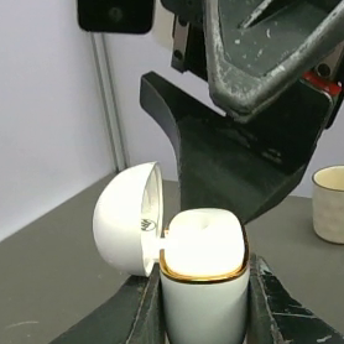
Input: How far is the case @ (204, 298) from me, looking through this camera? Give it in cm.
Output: 10.8 centimetres
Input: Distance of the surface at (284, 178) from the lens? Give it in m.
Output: 0.218 metres
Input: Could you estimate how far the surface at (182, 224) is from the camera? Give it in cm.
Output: 12.2 centimetres
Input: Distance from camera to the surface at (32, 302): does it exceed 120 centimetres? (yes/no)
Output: No
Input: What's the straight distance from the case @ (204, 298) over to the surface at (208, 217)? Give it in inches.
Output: 0.9 inches
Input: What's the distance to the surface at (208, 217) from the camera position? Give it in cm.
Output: 12.3 centimetres
